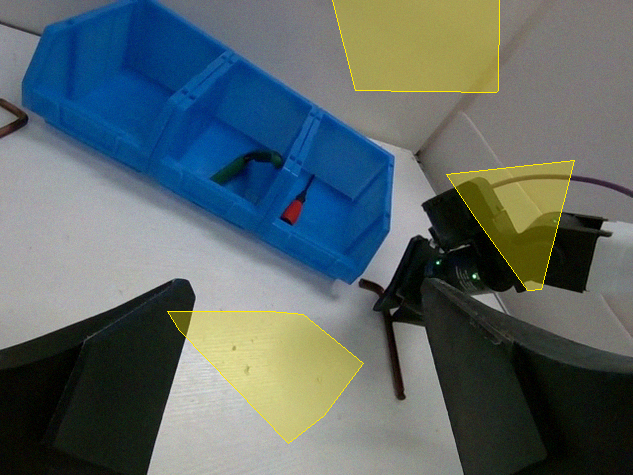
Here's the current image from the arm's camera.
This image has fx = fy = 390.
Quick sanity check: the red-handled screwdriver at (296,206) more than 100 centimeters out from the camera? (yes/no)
No.
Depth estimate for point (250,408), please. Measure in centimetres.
39.4 centimeters.
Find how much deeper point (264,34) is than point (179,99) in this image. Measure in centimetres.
19.8 centimeters.
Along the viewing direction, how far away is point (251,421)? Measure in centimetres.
38.6 centimeters.
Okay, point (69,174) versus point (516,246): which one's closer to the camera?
Point (516,246).
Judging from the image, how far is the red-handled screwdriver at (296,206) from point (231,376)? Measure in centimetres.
27.5 centimeters.
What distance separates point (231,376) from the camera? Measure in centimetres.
40.3 centimeters.
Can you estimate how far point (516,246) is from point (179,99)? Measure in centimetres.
40.3 centimeters.
